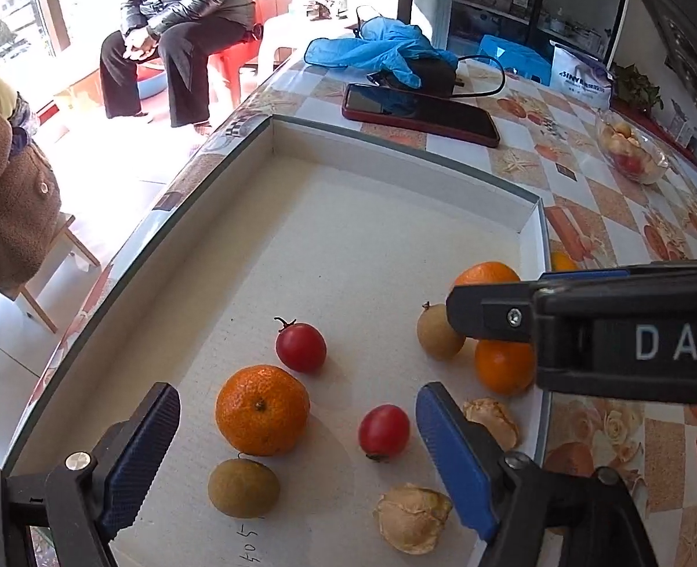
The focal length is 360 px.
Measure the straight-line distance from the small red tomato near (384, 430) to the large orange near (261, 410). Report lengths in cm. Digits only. 4.8
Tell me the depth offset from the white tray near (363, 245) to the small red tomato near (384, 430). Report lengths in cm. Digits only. -8.7
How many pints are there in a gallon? There are 8 pints in a gallon.
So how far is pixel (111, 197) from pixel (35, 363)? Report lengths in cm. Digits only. 64.4
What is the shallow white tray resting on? The tray is resting on a table with a patterned, checkered covering.
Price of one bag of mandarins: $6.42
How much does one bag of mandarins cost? One bag of mandarins costs $6.42.
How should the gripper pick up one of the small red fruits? Gently, with a light squeeze around its sides.
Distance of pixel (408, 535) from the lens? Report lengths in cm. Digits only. 11.0
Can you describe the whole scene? A gripper is reaching over a shallow white box holding orange citrus fruit, small red fruits, brownish round fruits and pale, papery-looking items. The box sits on a table with a patterned cover, along with a phone and some crumpled blue material. In the background, a person in dark trousers is sitting on a red seat.
